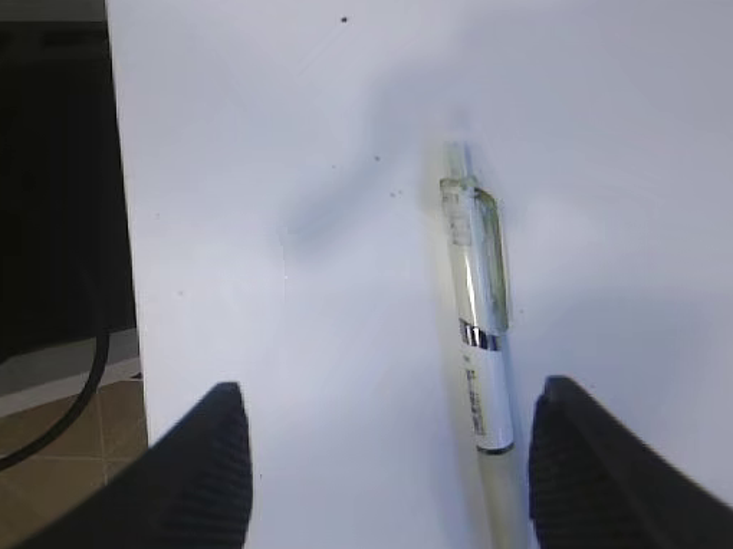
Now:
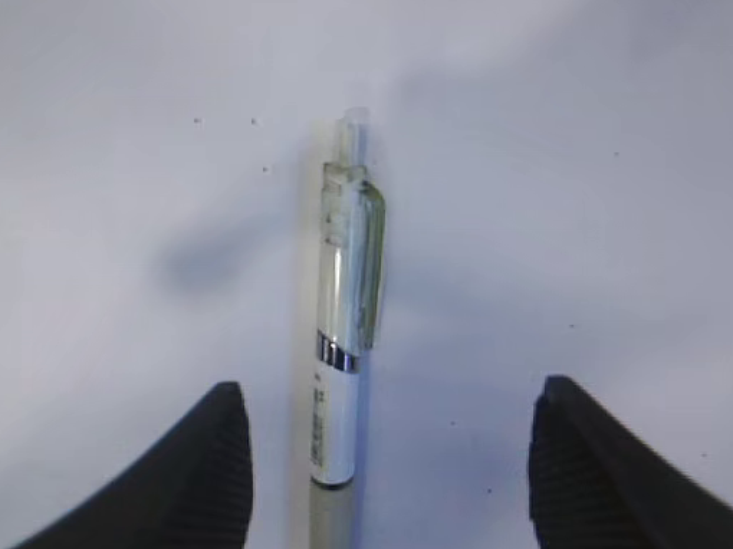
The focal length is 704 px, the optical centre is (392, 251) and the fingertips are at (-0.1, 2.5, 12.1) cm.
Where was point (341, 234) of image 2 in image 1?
[464, 235]
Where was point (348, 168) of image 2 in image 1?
[460, 180]
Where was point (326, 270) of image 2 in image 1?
[458, 267]
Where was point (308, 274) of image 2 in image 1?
[444, 273]
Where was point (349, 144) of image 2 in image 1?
[458, 160]
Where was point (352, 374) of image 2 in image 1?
[496, 352]
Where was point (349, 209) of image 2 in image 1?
[467, 213]
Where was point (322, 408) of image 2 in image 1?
[475, 385]
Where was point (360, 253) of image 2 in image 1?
[482, 249]
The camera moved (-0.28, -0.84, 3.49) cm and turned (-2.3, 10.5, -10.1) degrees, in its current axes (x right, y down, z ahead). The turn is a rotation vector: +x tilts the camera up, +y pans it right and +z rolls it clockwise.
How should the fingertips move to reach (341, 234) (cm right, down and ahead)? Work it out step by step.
Match in image 1: (464, 235)
Lens distortion: small
With the camera's turn undone = (464, 235) rotated by (2.3, -10.5, 10.1) degrees = (339, 208)
Parallax in y = 208 - 234 = -26 px
Pixels from centre = 208 - 251 = -43 px
Depth = (focal length * move down - pixels from centre * move ahead) / parallax = (704 * (-0.84) - (-43) * 3.49) / (-26) = (-591.36 - (-150.07)) / (-26) = -441.29 / (-26) = 17.0 cm
Right of the camera = (x - centre x) * depth / focal length = (341 - 392) * 17.0 / 704 = -1.2 cm
Down from the camera = (y - centre y) * depth / focal length = (234 - 251) * 17.0 / 704 = -0.4 cm
Offset = (right, down, depth) - fingertips = (-1.2, -0.4, 17.0) - (-0.1, 2.5, 12.1) = (-1.1, -2.9, 4.9) cm
Between the fingers? no
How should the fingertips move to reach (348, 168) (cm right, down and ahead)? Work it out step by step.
Match in image 1: (460, 180)
Lens distortion: small
With the camera's turn undone = (460, 180) rotated by (2.3, -10.5, 10.1) degrees = (345, 153)
Parallax in y = 153 - 168 = -15 px
Pixels from centre = 153 - 251 = -98 px
Depth = (focal length * move down - pixels from centre * move ahead) / parallax = (704 * (-0.84) - (-98) * 3.49) / (-15) = (-591.36 - (-342.02)) / (-15) = -249.34 / (-15) = 16.6 cm
Right of the camera = (x - centre x) * depth / focal length = (348 - 392) * 16.6 / 704 = -1.0 cm
Down from the camera = (y - centre y) * depth / focal length = (168 - 251) * 16.6 / 704 = -2.0 cm
Offset = (right, down, depth) - fingertips = (-1.0, -2.0, 16.6) - (-0.1, 2.5, 12.1) = (-0.9, -4.5, 4.5) cm
Between the fingers? no
